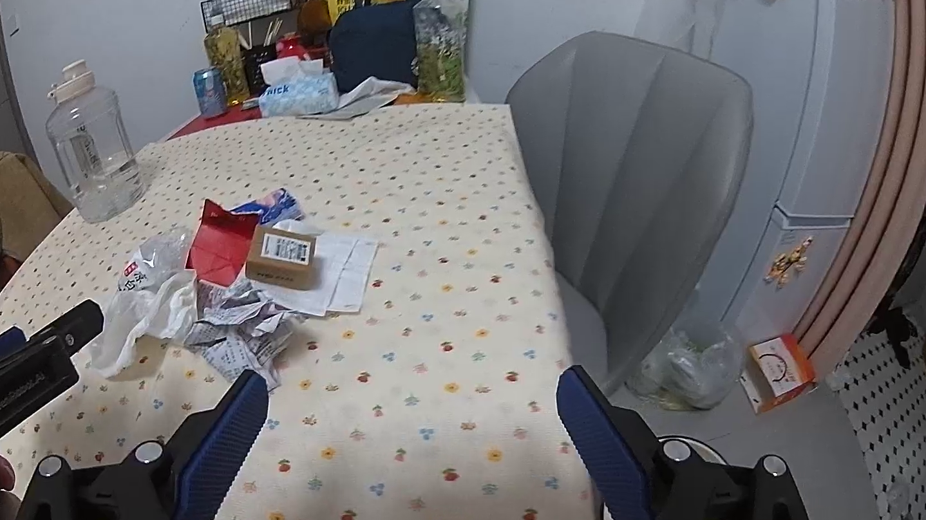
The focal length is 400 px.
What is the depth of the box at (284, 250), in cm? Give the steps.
Real size ≈ 3.8 cm
Opposite edges: (277, 285), (288, 232)
Size in the image = sqrt((288 - 277)^2 + (285 - 232)^2) = 54 px
Distance = focal length * real size / size in the image = 400 * 3.8 / 54 = 28.1 cm
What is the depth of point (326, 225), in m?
0.371
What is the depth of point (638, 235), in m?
0.547
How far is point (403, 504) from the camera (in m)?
0.171
